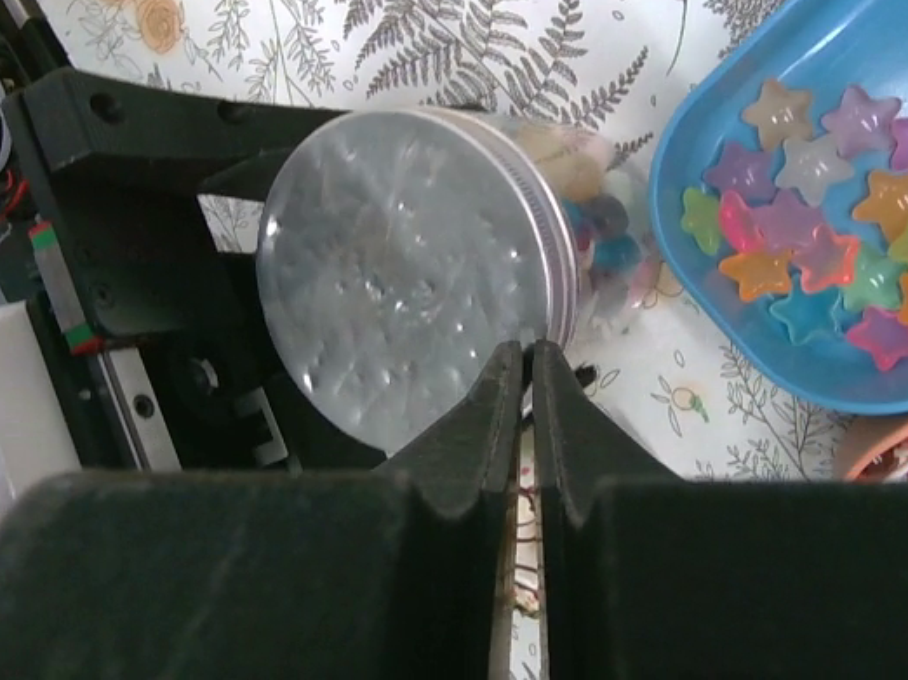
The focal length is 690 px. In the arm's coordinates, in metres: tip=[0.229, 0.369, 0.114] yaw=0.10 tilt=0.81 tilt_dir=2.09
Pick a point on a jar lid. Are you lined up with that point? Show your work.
Jar lid: at (416, 249)
Spot straight below the gripper: (619, 302)
Gap right in the image: about -0.029 m
Gap up in the image: about 0.023 m
Image right, in the arm's axes = (cos(yaw), sin(yaw)) = (cos(0.10), sin(0.10)) = (0.995, 0.100)
Image up, in the arm's axes = (-sin(yaw), cos(yaw)) = (-0.100, 0.995)
Move = gap right * image right + gap up * image up = -0.029 * (0.995, 0.100) + 0.023 * (-0.100, 0.995) = (-0.031, 0.020) m
Target = tip + move = (0.229, 0.369) + (-0.031, 0.020) = (0.198, 0.389) m
Distance to move = sqrt((-0.031)^2 + 0.020^2) = 0.037 m
Lined up (within 0.02 m)? 0.037 >= 0.02, so no
